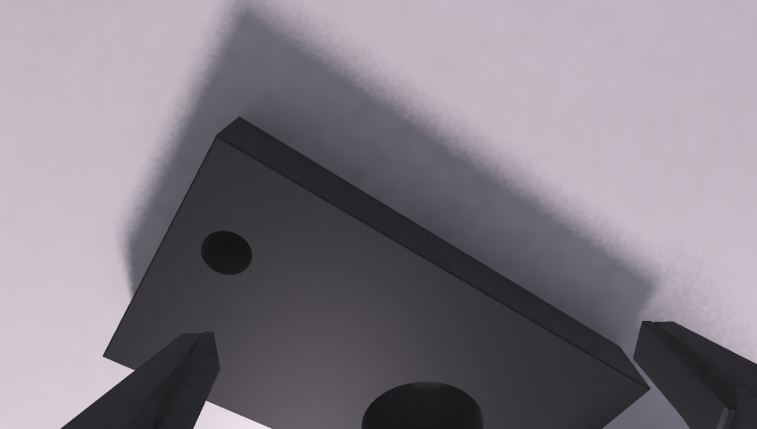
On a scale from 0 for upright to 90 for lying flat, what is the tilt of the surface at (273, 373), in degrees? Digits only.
90

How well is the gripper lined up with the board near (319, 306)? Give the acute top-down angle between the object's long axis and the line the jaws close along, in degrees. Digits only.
34

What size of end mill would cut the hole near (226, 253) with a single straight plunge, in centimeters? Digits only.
1.2

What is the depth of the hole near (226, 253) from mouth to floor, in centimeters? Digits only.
1.4

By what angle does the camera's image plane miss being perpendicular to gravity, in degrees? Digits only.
25

